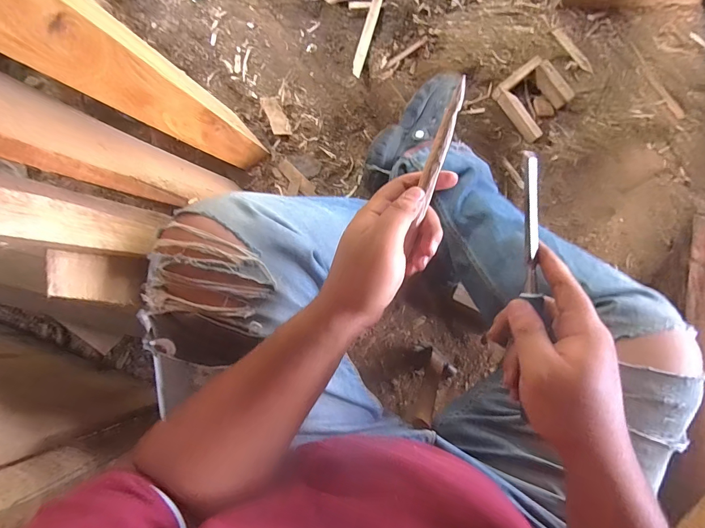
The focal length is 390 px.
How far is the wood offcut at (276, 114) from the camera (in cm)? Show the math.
Edge pixels: (267, 96), (285, 136)
Physical span ≈ 9.4 cm
Apparent span = √((285 − 267)² + (136 − 96)²) = 44 px
Distance = focal length × physical span ÷ apparent span = 390 × 9.4 ÷ 44 = 83.3 cm
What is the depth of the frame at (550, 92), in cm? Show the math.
Edge pixels: (508, 118), (561, 75)
Physical span ≈ 15.4 cm
Apparent span = √((561 − 508)² + (118 − 75)²) = 68 px
Distance = focal length × physical span ÷ apparent span = 390 × 15.4 ÷ 68 = 88.3 cm
